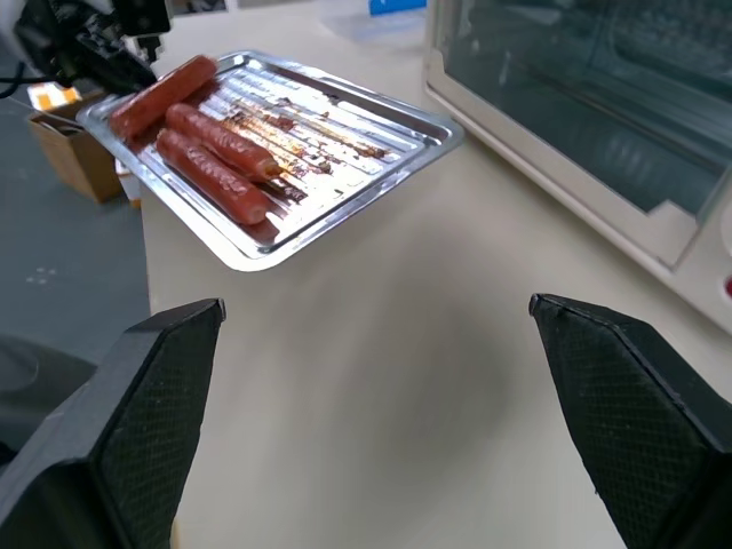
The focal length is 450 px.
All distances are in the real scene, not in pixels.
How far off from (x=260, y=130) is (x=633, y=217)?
23.5 centimetres

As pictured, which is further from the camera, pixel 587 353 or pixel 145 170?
pixel 145 170

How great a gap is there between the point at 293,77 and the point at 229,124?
0.262ft

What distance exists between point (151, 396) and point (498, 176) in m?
0.322

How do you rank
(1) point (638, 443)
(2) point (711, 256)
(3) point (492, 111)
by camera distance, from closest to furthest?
(1) point (638, 443)
(2) point (711, 256)
(3) point (492, 111)

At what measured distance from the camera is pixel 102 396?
61 millimetres

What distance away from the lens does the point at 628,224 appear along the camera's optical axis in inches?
9.65

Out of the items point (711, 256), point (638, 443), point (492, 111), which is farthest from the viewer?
point (492, 111)

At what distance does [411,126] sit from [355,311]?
0.435 ft

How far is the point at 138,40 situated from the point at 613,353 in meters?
0.400

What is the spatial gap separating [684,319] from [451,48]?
0.846ft

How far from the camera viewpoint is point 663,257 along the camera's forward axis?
233 mm

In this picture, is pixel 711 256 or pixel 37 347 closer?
pixel 711 256

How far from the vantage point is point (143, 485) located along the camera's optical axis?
0.205 ft

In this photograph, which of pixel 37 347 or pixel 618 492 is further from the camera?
pixel 37 347

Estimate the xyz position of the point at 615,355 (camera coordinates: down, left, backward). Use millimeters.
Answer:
(13, -41, -72)

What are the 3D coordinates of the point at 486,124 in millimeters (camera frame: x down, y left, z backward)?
(-107, -90, -320)

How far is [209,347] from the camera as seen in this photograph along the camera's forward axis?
0.301 feet

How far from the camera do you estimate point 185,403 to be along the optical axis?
78mm

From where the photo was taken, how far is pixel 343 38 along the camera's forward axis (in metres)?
0.568

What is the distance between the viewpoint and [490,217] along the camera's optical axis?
0.306 meters

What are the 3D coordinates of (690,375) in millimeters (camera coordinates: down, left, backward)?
(15, -47, -64)

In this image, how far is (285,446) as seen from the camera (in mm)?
195
